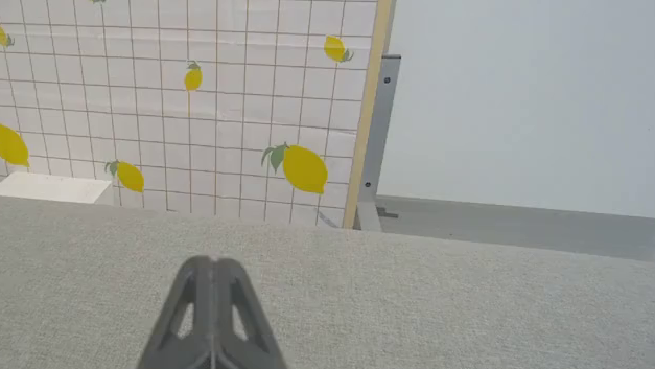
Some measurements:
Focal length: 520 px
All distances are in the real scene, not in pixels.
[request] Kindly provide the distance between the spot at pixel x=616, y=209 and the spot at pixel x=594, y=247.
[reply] around 8.5 cm
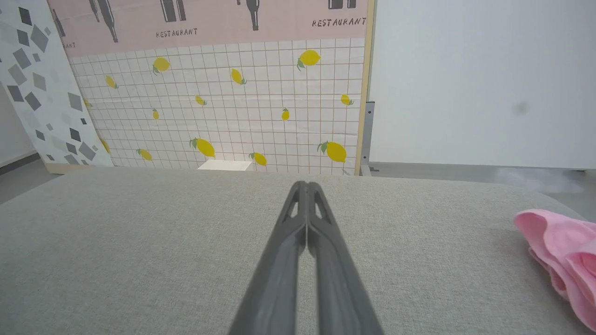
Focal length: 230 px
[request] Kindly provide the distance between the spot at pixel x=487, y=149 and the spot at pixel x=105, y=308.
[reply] around 127.7 cm
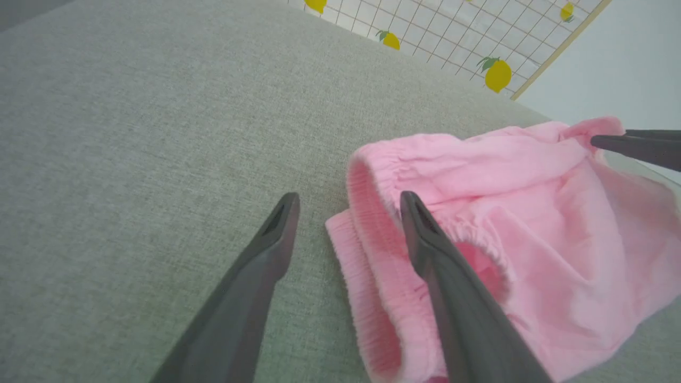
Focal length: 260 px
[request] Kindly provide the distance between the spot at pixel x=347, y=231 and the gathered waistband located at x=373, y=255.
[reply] around 2.0 cm
